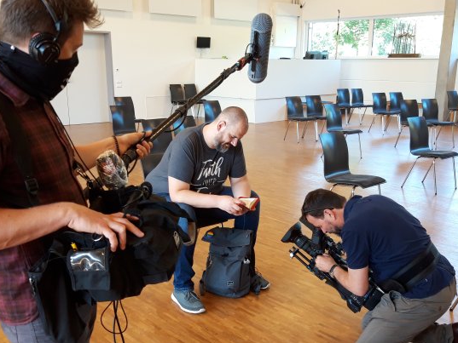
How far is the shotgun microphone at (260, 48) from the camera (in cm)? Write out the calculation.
Edges: (263, 12), (255, 83)
True size across the view ≈ 27.1 cm
Apparent size = √((263 − 255)² + (83 − 12)²) = 71 px
Focal length ≈ 490 px
Depth = focal length × true size ÷ apparent size = 490 × 27.1 ÷ 71 = 187.0 cm
